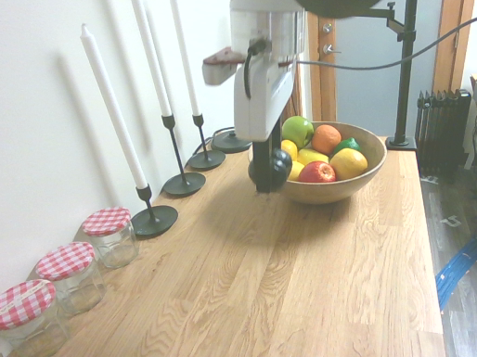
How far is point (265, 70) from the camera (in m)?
0.373
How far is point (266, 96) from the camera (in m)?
0.379
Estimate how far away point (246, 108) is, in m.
0.381
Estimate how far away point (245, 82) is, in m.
0.365
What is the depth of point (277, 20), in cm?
39.3
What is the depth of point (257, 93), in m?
0.374
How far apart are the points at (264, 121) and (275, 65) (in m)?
0.070
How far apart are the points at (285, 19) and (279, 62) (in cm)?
5.2
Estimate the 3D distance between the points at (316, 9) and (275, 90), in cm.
12.2
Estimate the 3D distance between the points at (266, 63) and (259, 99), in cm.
4.1
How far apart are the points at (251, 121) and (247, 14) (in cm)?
11.7
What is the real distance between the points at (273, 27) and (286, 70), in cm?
10.6
